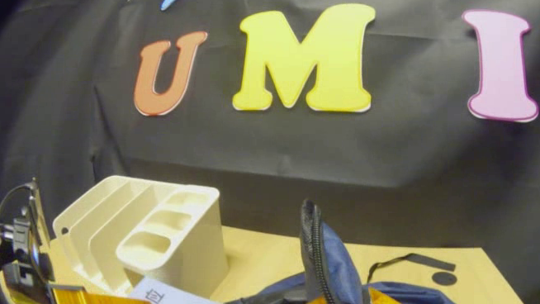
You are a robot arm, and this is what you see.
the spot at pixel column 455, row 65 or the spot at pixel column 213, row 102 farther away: The spot at pixel column 213, row 102
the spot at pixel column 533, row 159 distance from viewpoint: 37.5cm
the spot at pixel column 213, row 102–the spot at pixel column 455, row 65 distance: 60.5cm
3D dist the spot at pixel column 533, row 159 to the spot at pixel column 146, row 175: 109.1cm
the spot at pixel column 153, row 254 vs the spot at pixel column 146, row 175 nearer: The spot at pixel column 153, row 254
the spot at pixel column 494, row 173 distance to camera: 42.9cm
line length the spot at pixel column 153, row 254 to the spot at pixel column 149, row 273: 9.2cm
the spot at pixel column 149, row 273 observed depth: 29.0cm
